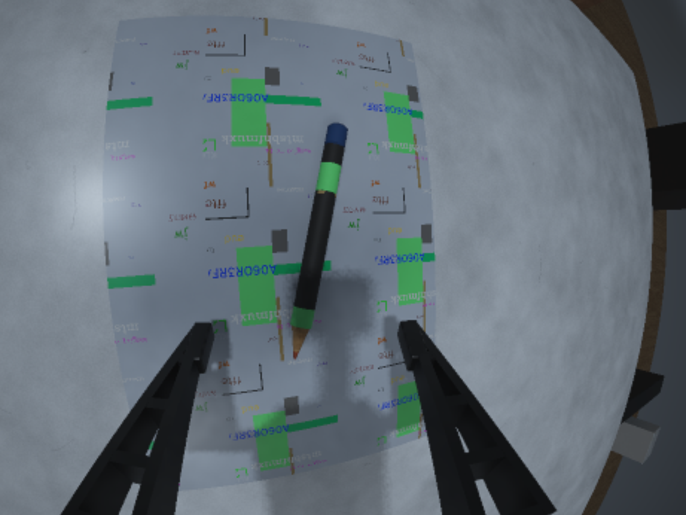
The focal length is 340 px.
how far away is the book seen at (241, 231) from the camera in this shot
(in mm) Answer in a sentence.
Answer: Along the camera's viewing axis, the book seen at (241, 231) is 127 millimeters out.
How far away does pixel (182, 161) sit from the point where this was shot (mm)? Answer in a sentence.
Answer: The estimated depth of pixel (182, 161) from the camera is 117 millimeters.
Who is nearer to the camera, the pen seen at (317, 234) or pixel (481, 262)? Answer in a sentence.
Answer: Of the pen seen at (317, 234) and pixel (481, 262), the camera is closer to the pen seen at (317, 234).
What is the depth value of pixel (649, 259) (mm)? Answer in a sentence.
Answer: Pixel (649, 259) has a depth from the camera of 338 millimeters.
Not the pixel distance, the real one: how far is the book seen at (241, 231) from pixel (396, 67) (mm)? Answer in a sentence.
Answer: Measured point to point, the book seen at (241, 231) and pixel (396, 67) are 112 millimeters apart.
